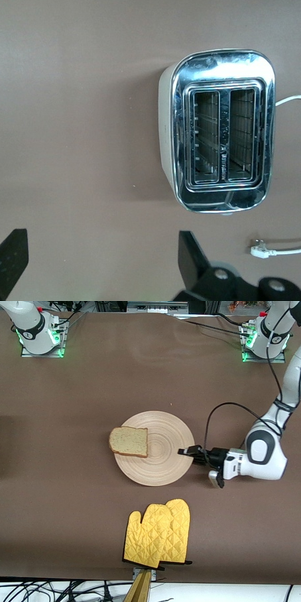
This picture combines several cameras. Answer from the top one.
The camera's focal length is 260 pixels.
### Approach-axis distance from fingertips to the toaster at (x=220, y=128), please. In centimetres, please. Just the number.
22.0

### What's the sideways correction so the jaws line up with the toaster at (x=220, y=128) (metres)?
0.157 right

